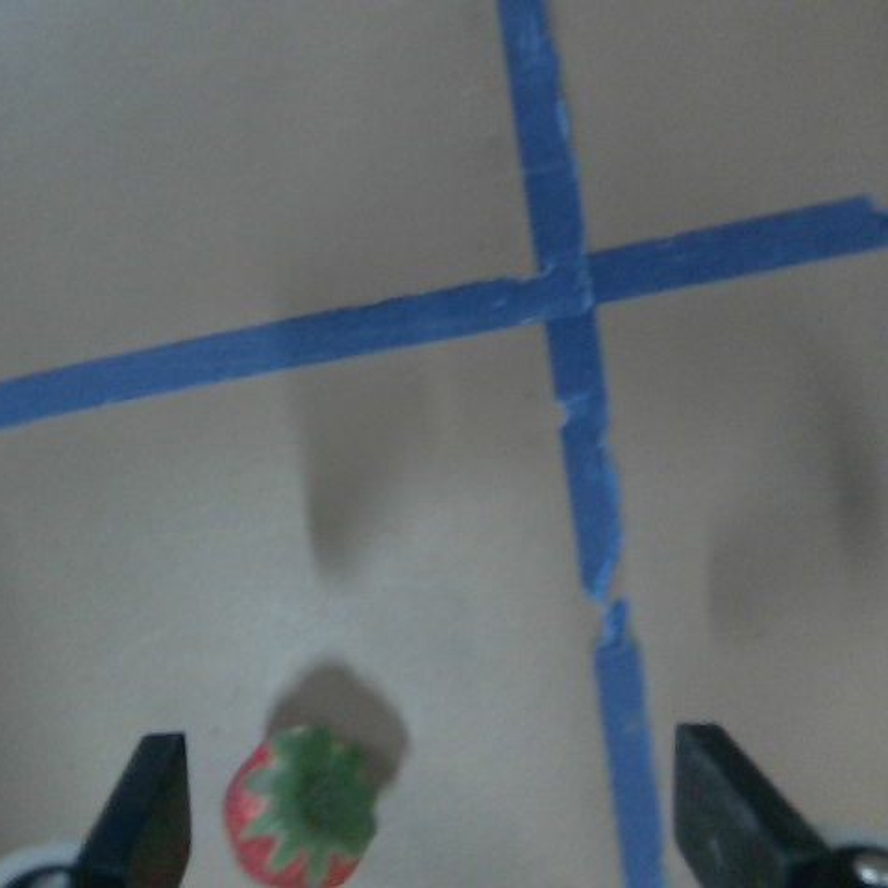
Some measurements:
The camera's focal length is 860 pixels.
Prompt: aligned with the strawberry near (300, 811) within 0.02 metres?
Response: No.

